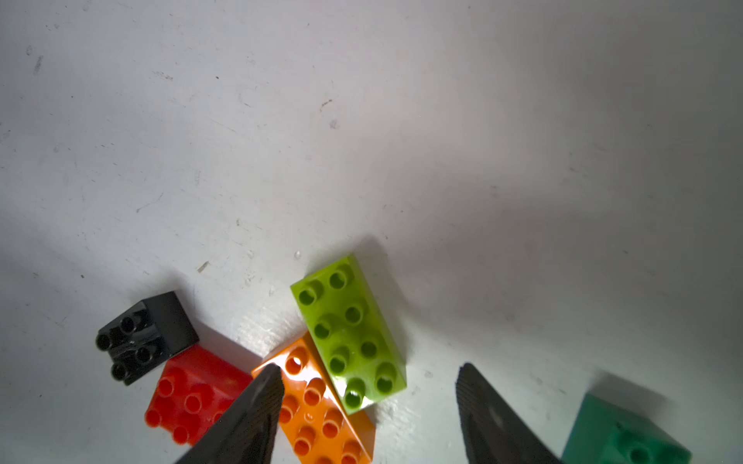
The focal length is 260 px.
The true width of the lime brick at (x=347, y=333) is 3 cm.
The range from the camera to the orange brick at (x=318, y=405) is 12 cm.
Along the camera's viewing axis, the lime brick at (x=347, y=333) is 12 cm out.
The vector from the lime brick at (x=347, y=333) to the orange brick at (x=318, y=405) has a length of 3 cm.
